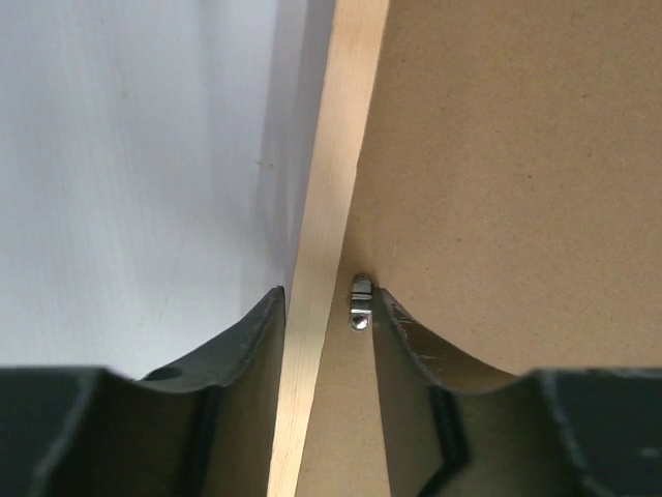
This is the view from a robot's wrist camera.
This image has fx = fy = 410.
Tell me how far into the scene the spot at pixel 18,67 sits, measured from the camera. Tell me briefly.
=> 0.129 metres or so.
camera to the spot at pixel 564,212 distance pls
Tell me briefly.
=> Looks like 0.148 metres.
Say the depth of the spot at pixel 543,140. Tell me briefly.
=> About 0.139 metres from the camera.
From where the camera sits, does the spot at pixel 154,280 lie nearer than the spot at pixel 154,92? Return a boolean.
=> false
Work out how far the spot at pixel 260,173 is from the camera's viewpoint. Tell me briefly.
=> The depth is 0.139 metres.
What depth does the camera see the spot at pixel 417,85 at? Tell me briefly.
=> 0.130 metres or so.
